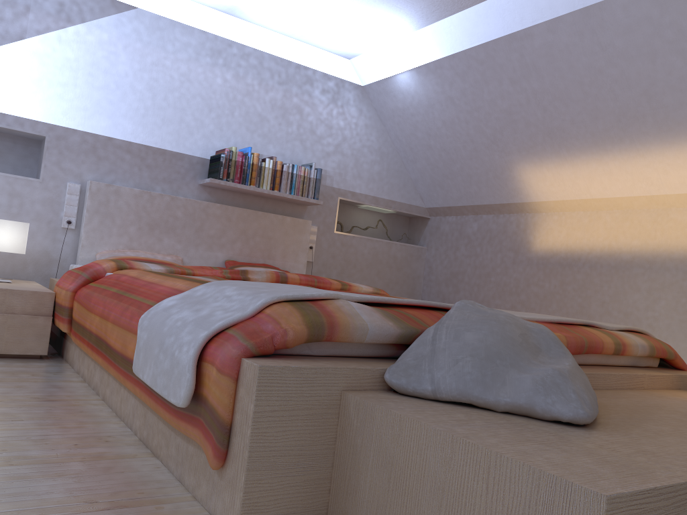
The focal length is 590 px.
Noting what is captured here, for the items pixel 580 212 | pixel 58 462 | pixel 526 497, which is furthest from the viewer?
pixel 580 212

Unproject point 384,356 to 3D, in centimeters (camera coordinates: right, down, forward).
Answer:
(11, 26, 157)

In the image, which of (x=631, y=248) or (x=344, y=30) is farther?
(x=344, y=30)

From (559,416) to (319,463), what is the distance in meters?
0.52

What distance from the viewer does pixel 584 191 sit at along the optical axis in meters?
4.06

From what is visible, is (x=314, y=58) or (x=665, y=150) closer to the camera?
(x=665, y=150)

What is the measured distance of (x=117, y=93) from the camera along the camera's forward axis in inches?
155

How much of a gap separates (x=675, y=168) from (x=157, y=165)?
3.28 m

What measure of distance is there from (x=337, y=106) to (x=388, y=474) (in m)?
4.07

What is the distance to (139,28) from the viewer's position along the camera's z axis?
3993 millimetres

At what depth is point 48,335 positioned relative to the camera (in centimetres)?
288

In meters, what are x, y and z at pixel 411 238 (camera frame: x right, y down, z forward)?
(0.65, -0.18, 5.68)

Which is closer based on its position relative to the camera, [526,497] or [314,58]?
[526,497]

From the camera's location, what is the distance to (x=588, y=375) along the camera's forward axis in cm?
184

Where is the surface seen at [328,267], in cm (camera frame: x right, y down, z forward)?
(-12, 8, 489)

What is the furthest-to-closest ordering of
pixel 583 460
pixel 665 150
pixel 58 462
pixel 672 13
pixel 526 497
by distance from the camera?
pixel 665 150 > pixel 672 13 > pixel 58 462 > pixel 583 460 > pixel 526 497

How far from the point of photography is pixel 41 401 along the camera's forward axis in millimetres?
2106

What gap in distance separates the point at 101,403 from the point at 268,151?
2.75 m

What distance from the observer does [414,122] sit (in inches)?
191

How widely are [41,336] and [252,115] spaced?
7.53 feet

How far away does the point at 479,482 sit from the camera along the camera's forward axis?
978 millimetres

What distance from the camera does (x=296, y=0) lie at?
398cm

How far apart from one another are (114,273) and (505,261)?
3.03 meters
